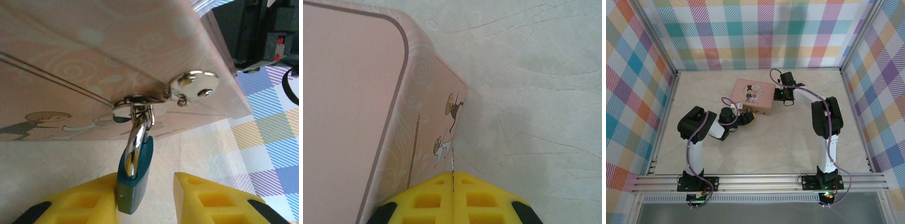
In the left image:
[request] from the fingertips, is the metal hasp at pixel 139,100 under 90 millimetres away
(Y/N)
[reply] Y
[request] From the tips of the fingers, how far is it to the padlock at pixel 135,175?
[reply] 1.0 inches away.
